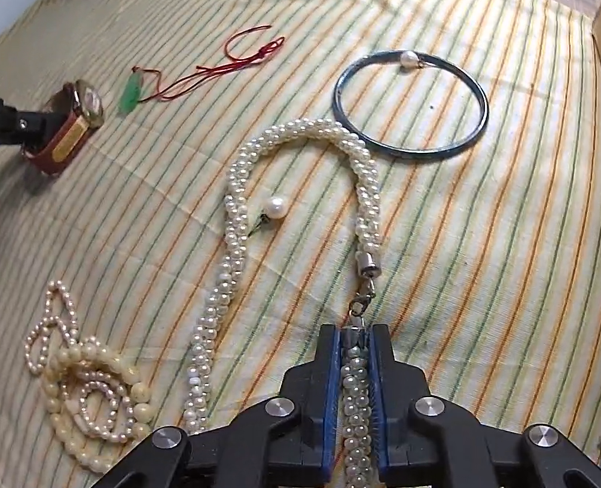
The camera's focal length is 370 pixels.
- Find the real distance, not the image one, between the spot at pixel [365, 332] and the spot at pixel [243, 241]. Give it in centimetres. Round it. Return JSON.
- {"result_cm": 5}
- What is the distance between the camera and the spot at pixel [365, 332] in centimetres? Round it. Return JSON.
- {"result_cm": 12}
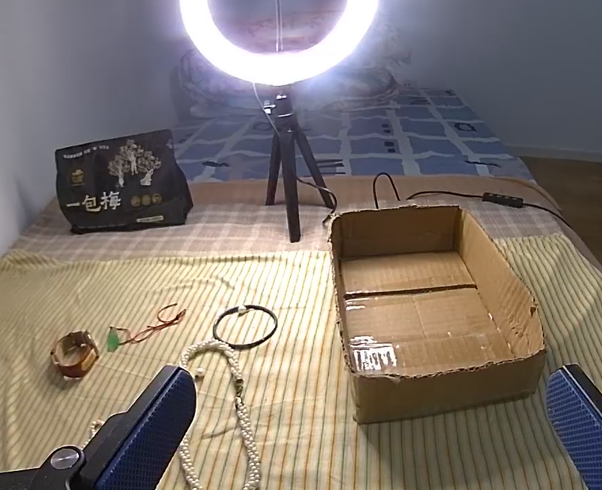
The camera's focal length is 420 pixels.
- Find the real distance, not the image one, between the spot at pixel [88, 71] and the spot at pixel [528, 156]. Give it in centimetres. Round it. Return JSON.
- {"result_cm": 183}
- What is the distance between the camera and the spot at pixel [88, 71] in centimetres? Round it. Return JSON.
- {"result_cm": 87}
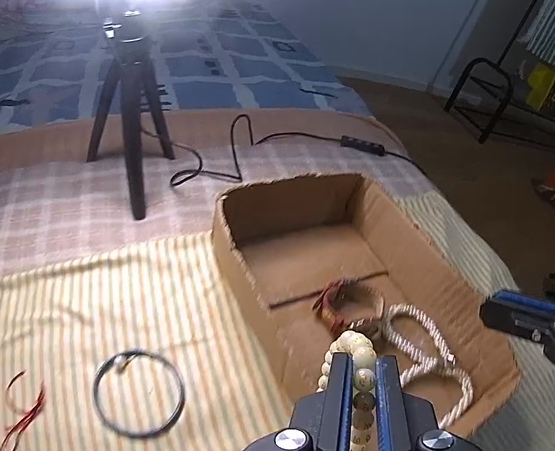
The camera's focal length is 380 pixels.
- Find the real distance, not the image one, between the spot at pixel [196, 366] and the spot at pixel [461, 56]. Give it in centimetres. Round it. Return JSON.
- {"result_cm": 225}
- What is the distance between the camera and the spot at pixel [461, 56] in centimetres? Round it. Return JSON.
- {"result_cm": 189}
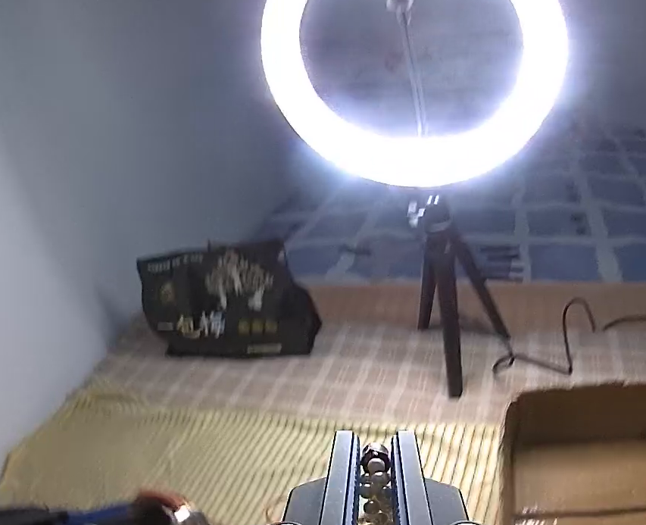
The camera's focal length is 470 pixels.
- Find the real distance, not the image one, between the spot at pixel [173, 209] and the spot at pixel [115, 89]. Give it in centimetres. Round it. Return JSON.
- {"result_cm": 26}
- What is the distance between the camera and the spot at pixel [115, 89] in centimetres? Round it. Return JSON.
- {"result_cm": 72}
